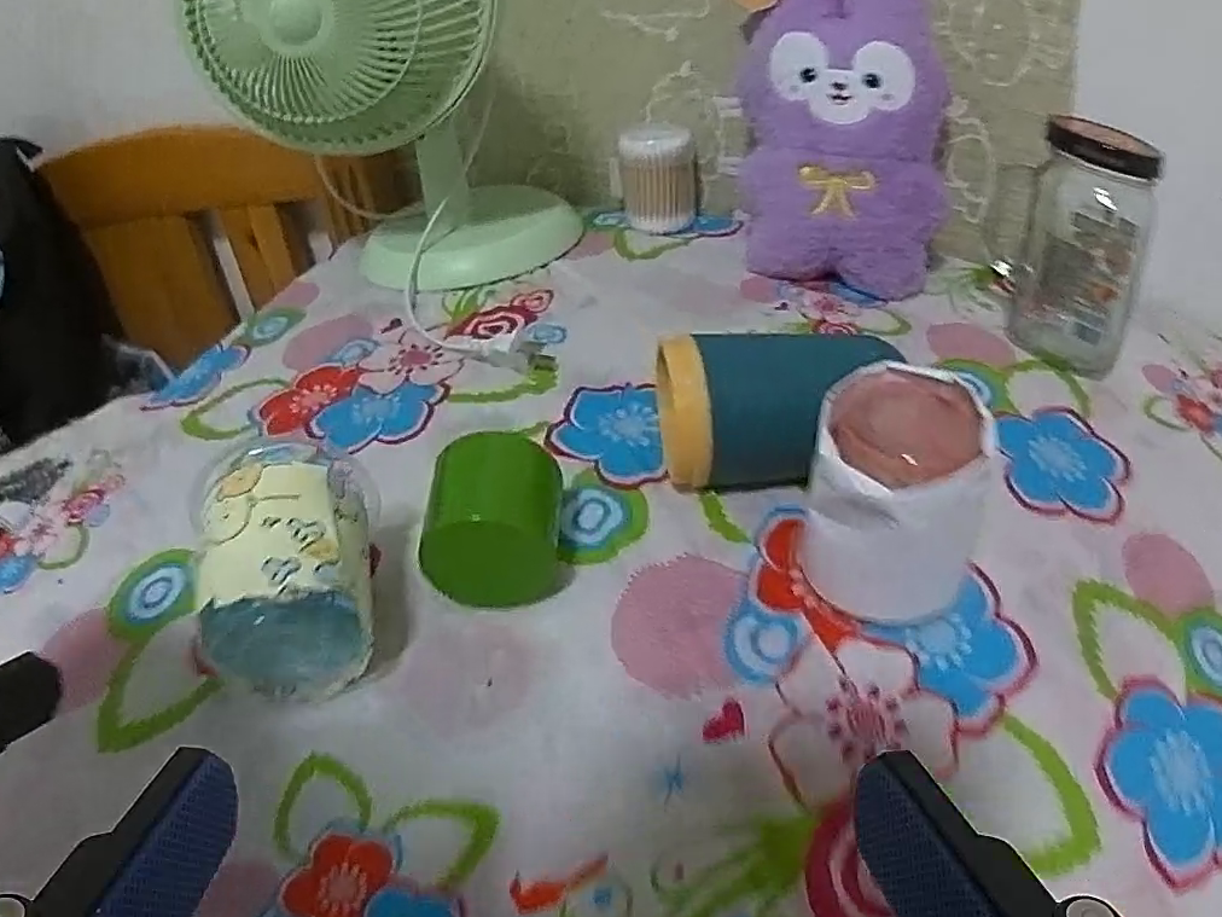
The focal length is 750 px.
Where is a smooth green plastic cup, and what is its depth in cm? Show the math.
Position in the image: (490, 529)
Edges: (488, 607), (493, 431)
Span in the image = √((493 − 488)² + (607 − 431)²) = 176 px
Real span ≈ 6.5 cm
Distance = focal length × real span ÷ span in the image = 750 × 6.5 ÷ 176 = 27.7 cm
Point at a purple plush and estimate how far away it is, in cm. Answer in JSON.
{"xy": [847, 93], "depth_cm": 35.5}
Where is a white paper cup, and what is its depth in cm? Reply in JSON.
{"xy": [886, 551], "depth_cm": 22.6}
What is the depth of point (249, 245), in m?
0.722
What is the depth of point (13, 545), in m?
0.357
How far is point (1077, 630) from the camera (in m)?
0.231
